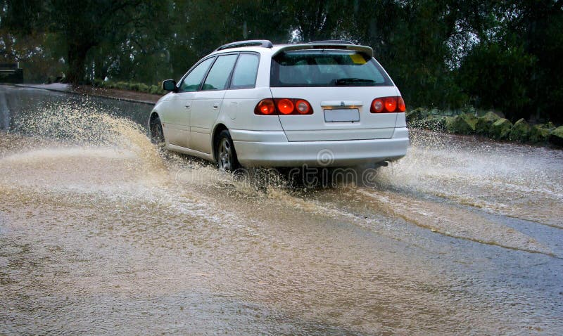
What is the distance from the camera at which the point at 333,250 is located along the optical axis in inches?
198

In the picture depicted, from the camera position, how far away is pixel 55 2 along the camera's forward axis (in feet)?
120

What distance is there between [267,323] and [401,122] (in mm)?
4612

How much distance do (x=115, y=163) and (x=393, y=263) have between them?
5.50 meters

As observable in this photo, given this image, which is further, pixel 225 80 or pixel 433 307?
pixel 225 80

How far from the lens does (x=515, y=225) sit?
5.92 m

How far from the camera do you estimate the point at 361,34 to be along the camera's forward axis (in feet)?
84.6

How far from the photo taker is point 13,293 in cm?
404

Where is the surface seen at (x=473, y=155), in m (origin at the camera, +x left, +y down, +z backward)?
(-3.22, -0.21, -10.98)

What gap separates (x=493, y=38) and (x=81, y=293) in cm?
2910

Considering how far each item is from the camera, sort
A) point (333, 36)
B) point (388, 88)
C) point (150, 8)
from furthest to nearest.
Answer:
1. point (150, 8)
2. point (333, 36)
3. point (388, 88)

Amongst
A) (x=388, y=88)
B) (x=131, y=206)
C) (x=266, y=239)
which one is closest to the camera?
(x=266, y=239)

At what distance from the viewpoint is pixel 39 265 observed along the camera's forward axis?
4598mm

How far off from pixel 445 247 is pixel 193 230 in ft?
6.82

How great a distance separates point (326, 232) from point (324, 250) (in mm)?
556

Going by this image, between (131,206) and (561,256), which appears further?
(131,206)

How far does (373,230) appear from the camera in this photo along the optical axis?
5668mm

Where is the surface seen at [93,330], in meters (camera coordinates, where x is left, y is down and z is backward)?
(1.00, 0.86, -3.50)

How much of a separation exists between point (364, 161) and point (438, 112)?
21.0 meters

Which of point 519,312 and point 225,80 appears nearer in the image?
point 519,312

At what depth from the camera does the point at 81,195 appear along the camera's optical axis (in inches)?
275

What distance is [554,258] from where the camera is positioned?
495 centimetres

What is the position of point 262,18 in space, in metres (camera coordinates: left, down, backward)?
(0.89, -6.91, -30.36)
